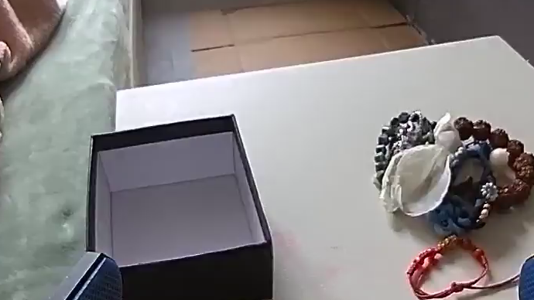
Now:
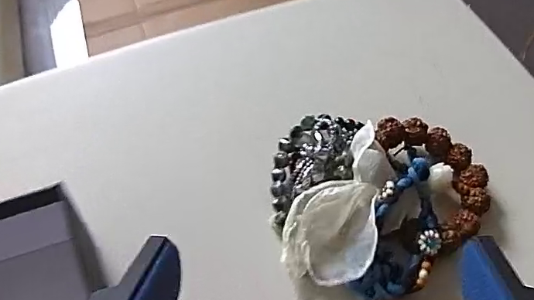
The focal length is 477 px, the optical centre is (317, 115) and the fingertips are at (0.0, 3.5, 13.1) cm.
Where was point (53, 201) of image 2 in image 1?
[226, 130]
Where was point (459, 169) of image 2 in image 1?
[514, 155]
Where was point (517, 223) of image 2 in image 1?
out of view
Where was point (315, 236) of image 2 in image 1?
[406, 182]
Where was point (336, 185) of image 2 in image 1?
[422, 147]
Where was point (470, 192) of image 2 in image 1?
[522, 169]
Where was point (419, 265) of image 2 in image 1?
[481, 206]
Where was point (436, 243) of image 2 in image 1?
[494, 192]
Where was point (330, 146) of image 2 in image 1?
[418, 130]
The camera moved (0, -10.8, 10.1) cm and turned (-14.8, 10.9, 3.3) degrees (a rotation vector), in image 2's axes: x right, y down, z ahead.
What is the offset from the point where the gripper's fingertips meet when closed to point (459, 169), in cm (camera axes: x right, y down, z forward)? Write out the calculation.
Same point in image 1: (514, 155)
Lens distortion: large, but it has little effect on this depth
Corrected for the turn = (514, 155) rotated by (14.8, -10.9, -3.3) degrees = (414, 23)
Disparity in y = 23 − 169 = -146 px
Pixels from centre = 23 − 115 = -92 px
Depth = (focal length × move down − pixels from centre × move ahead) ÷ disparity = (477 × (-10.8) − (-92) × 10.1) ÷ (-146) = (-5151.6 − (-929.2)) ÷ (-146) = -4222.4 ÷ (-146) = 28.9 cm
Right of the camera ≈ 8.9 cm
Down from the camera ≈ 3.4 cm
Offset = (right, down, depth) − fingertips = (8.9, 3.4, 28.9) − (0.0, 3.5, 13.1) = (8.9, -0.1, 15.8) cm
Between the fingers? no
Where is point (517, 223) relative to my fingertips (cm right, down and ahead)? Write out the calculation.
Same point in image 1: out of view, so can't triangulate
Depth ≈ 28.4 cm
Right of the camera ≈ 13.0 cm
Down from the camera ≈ 6.9 cm
Offset = (right, down, depth) − fingertips = (13.0, 6.9, 28.4) − (0.0, 3.5, 13.1) = (13.0, 3.4, 15.3) cm
Between the fingers? no
